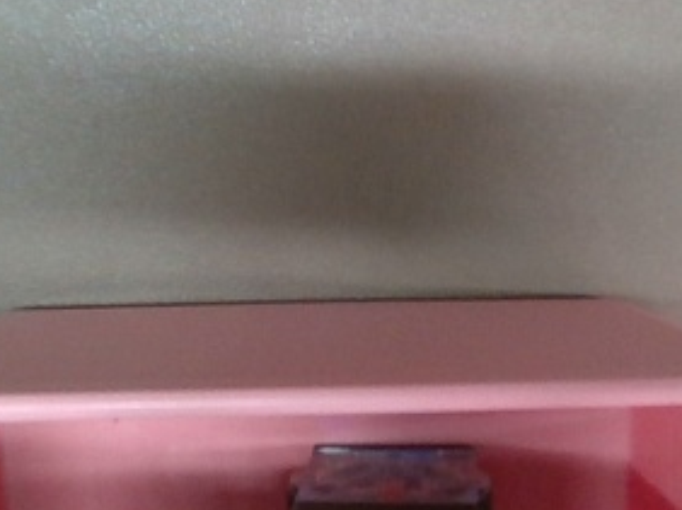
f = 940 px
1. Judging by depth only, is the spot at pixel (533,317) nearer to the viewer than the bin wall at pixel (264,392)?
No.
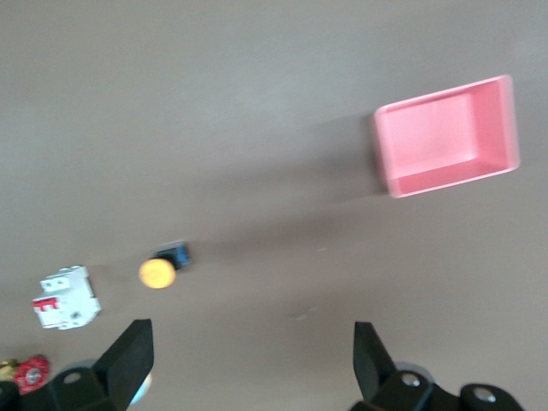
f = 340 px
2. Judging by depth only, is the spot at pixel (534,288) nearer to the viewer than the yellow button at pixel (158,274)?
No.
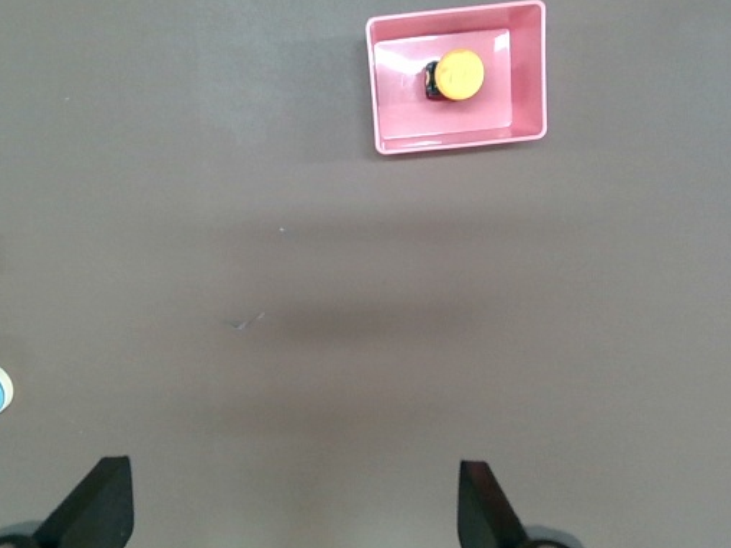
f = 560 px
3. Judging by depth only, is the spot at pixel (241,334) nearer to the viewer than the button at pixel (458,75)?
No.
